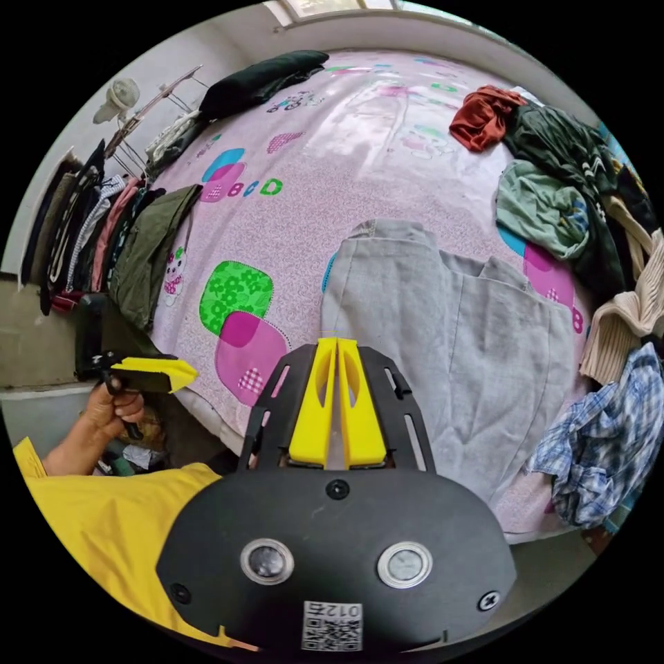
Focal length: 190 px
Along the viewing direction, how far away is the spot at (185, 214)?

It's about 306 millimeters away.

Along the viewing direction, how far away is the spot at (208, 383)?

It's about 259 millimeters away.

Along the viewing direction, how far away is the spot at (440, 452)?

It's about 161 millimeters away.

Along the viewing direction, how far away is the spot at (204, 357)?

It's about 262 millimeters away.

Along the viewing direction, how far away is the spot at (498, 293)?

It's about 153 millimeters away.

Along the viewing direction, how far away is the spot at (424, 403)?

It's about 159 millimeters away.

